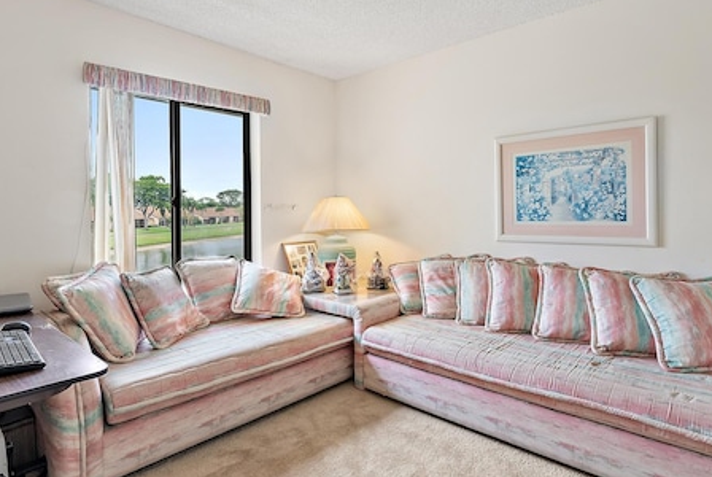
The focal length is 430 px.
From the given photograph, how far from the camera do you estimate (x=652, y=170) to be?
8.05 feet

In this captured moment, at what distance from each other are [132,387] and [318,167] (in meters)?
2.55

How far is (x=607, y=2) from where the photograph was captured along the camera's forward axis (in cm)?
253

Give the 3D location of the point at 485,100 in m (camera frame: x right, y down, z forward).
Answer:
(0.94, -1.01, 3.10)

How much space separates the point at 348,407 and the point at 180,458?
3.17ft

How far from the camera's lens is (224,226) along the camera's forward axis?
11.4 feet

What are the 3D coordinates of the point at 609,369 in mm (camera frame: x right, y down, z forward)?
(1182, 604, 2072)

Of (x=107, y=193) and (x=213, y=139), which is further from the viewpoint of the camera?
(x=213, y=139)

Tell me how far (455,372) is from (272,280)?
1360 millimetres

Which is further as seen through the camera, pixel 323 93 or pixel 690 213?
pixel 323 93

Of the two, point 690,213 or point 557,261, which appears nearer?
point 690,213

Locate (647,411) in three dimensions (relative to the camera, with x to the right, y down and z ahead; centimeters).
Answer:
(118, 69, 182)

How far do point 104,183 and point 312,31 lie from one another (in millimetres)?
1705

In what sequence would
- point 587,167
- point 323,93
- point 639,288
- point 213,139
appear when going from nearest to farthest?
1. point 639,288
2. point 587,167
3. point 213,139
4. point 323,93

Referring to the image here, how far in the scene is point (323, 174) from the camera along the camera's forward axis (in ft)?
13.3

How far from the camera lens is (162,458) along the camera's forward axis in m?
2.11

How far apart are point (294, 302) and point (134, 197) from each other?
128cm

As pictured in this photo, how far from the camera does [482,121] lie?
10.3ft

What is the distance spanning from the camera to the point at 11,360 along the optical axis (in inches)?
54.0

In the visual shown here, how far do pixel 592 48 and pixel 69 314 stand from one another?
3.32 m

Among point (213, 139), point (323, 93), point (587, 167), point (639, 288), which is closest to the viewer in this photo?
point (639, 288)

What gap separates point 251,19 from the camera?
9.02 feet

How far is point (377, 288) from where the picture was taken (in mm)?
3422
